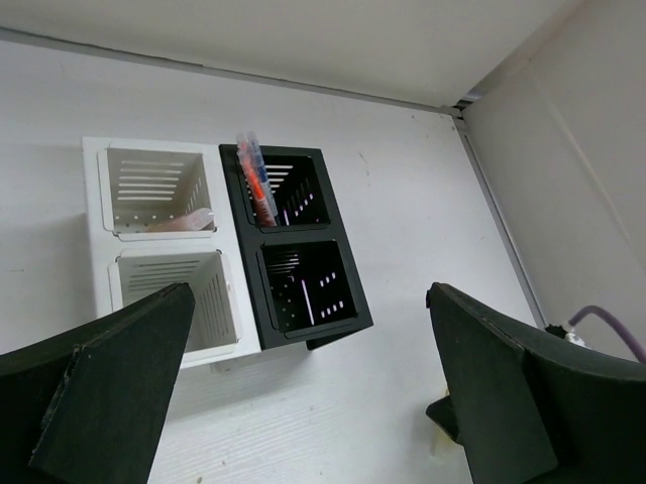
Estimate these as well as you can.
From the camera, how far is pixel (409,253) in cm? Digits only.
59.0
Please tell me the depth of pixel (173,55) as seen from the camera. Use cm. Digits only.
53.8
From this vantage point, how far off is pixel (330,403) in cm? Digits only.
44.3
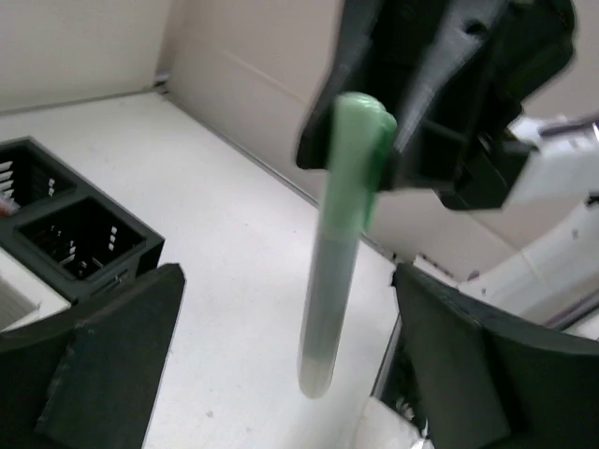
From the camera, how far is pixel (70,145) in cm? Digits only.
58.9
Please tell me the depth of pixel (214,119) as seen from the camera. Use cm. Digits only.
88.5
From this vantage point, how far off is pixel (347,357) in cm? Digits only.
53.0
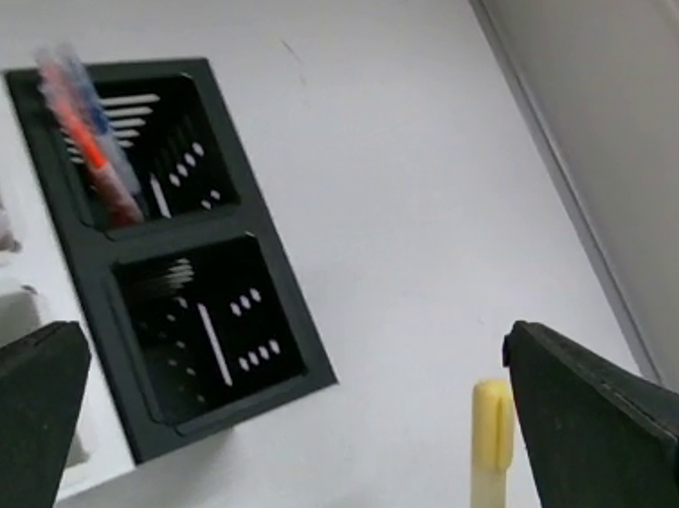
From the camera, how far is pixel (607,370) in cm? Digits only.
11.0
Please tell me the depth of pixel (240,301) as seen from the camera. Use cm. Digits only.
38.3
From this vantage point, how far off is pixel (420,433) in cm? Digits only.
52.4
